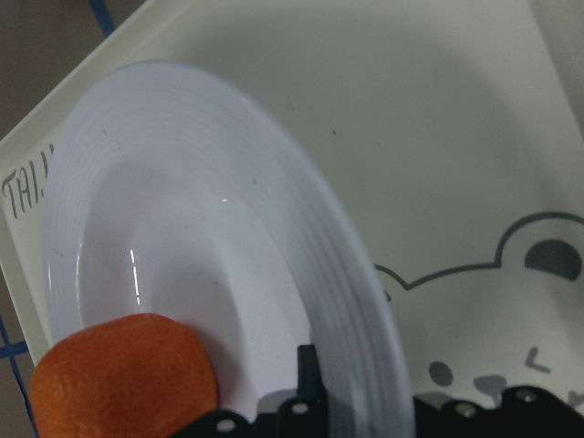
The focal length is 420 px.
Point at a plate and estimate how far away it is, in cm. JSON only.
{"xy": [189, 213], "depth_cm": 18.0}
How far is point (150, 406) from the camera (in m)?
0.162
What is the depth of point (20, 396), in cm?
36.7
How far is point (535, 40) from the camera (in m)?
0.138
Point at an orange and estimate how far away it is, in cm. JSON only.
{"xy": [132, 376], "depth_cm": 16.4}
